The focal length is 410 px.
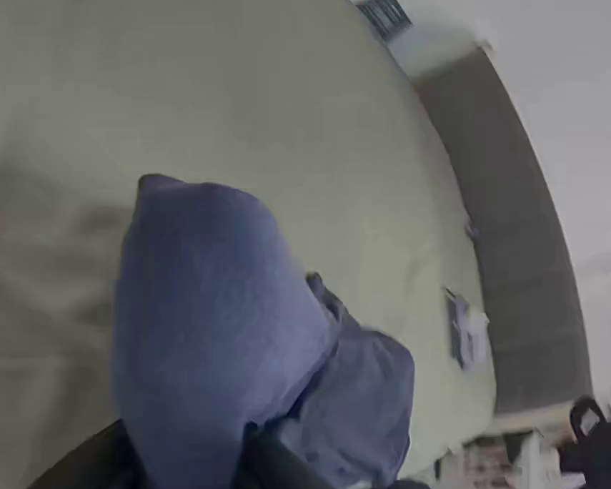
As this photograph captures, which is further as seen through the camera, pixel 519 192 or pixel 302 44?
pixel 519 192

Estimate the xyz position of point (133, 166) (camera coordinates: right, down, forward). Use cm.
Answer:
(-10.6, -4.9, 23.5)

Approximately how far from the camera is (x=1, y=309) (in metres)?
0.148

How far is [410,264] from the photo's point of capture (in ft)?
2.231

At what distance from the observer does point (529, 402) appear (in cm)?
92.9

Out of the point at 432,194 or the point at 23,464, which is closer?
the point at 23,464

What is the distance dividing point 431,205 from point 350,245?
1.652 ft

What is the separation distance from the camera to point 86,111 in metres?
0.213

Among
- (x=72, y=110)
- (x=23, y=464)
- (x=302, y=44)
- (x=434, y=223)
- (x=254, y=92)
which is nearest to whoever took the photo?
(x=23, y=464)

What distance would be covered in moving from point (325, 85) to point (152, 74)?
0.366m

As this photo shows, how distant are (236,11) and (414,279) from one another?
49.4 centimetres

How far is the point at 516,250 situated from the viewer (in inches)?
41.51

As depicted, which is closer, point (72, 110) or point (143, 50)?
point (72, 110)

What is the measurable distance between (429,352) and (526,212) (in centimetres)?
62.9

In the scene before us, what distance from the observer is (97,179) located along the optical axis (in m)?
0.209

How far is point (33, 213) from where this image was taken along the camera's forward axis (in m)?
0.170

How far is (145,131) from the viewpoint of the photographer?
0.252m

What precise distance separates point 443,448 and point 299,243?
21.41 inches

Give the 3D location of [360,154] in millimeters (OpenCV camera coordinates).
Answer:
(88, -136, 617)

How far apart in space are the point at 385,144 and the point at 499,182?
566 millimetres

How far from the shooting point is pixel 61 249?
0.180 meters

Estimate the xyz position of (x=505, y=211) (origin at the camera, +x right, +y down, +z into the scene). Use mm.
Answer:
(581, -89, 1101)

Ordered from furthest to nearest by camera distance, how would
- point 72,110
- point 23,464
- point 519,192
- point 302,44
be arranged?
1. point 519,192
2. point 302,44
3. point 72,110
4. point 23,464
